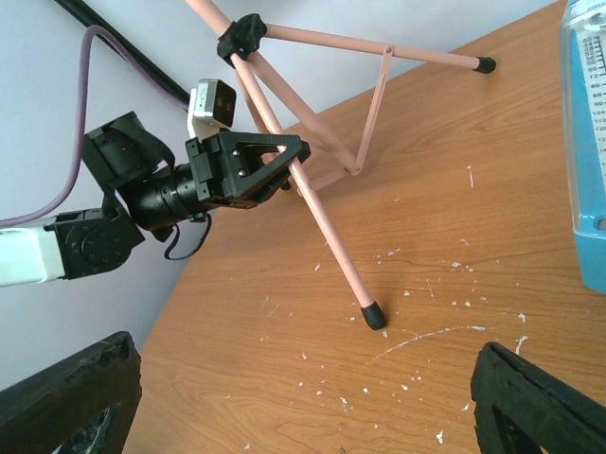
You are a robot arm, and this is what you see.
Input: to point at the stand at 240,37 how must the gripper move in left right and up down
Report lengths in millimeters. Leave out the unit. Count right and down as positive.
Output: [-66, -69]
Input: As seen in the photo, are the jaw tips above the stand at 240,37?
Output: no
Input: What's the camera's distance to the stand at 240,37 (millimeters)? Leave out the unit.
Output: 358
